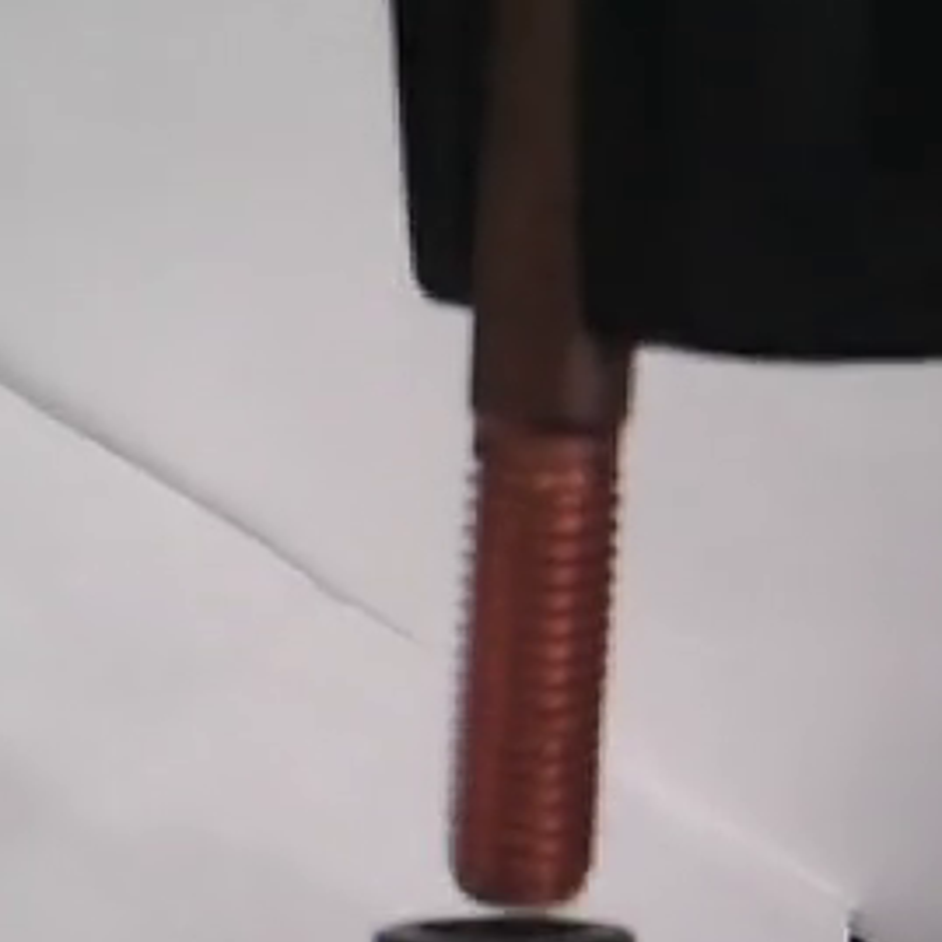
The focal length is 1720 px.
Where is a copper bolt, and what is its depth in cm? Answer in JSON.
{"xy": [551, 383], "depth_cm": 12.2}
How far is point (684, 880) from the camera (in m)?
0.716
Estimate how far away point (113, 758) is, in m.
0.616
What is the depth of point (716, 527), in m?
0.695
